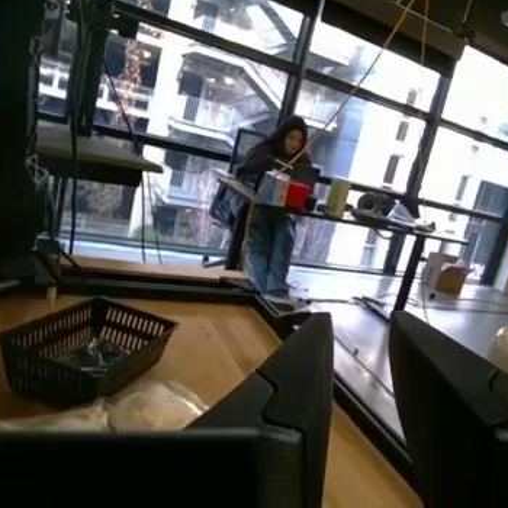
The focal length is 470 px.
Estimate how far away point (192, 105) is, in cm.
335.6
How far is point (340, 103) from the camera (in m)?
3.845
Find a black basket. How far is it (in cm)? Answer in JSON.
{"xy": [50, 378], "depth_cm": 41.9}
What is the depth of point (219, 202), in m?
3.169
